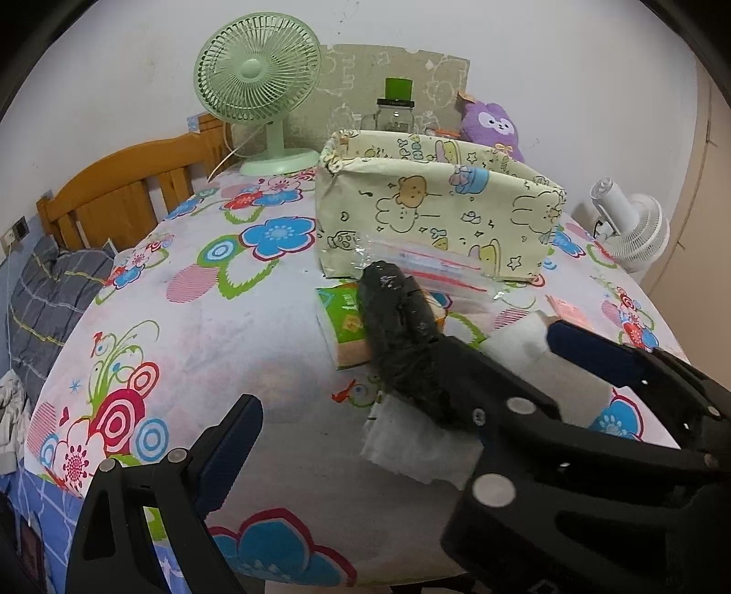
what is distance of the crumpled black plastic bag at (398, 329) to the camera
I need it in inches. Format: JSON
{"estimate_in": 4.8}

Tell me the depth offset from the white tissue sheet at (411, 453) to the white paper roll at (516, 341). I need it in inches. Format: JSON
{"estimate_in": 1.8}

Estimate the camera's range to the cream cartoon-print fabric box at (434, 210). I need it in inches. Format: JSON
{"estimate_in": 7.2}

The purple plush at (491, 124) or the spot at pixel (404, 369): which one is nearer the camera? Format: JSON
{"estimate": "spot at pixel (404, 369)"}

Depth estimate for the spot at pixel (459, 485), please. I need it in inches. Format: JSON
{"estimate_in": 4.2}

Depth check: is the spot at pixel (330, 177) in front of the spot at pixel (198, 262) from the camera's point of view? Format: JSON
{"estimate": true}

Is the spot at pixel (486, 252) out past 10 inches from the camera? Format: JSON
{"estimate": false}

